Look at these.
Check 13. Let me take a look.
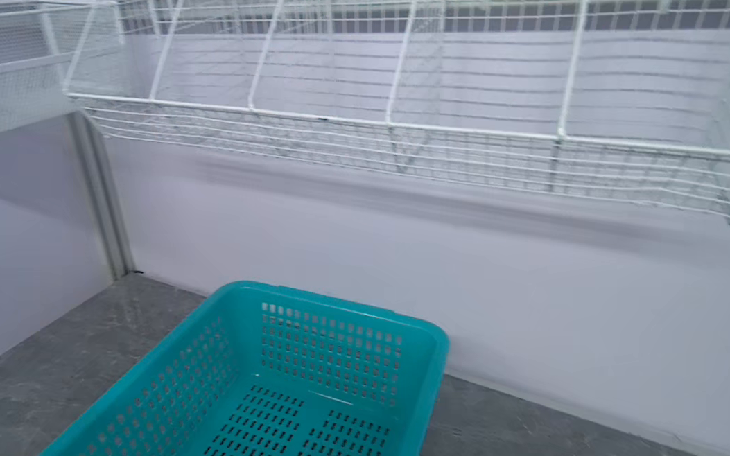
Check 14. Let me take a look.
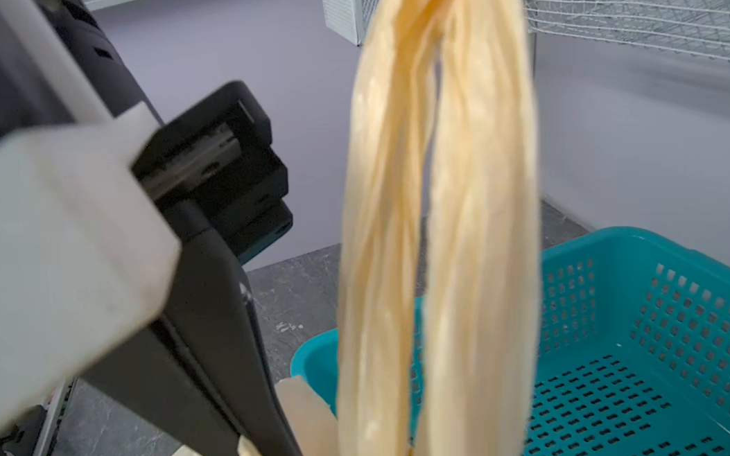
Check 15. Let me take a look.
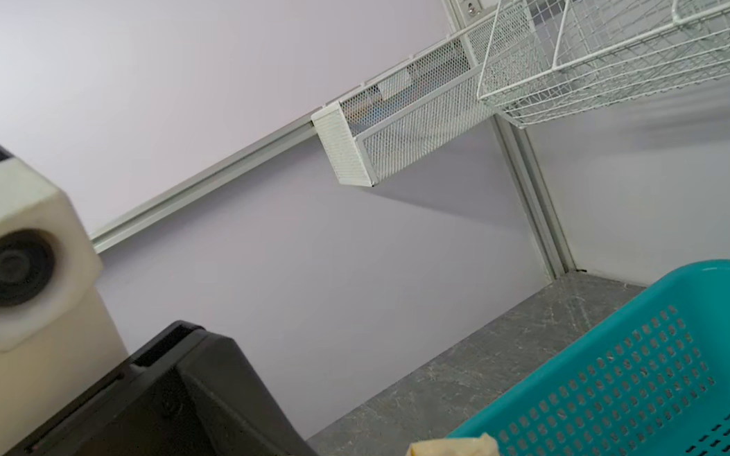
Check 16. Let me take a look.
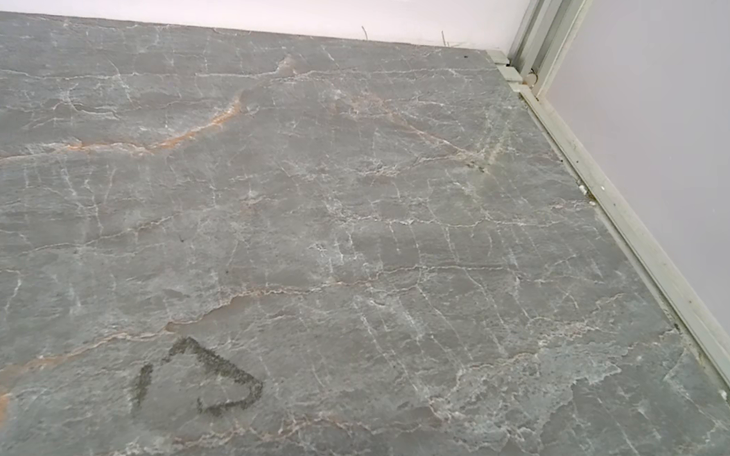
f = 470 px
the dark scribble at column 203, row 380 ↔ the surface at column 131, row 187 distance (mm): 117
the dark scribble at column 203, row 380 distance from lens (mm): 175
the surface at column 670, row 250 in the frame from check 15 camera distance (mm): 629
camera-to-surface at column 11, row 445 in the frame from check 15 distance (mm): 119
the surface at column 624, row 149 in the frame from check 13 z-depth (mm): 282
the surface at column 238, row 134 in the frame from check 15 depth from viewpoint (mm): 657
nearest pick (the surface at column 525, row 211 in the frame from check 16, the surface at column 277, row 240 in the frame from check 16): surface at column 277, row 240 in the frame from check 16
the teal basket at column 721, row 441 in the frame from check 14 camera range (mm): 390
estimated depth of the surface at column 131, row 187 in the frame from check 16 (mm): 239
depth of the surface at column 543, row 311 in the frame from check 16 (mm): 240
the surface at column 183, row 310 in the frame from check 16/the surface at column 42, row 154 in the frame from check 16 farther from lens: surface at column 42, row 154 in the frame from check 16
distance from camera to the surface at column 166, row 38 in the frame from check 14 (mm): 592
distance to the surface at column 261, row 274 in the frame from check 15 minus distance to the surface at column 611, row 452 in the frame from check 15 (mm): 270
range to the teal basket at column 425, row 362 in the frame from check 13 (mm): 452
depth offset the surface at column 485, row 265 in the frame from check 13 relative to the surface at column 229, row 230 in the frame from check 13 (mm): -133
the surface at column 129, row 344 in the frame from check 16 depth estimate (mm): 178
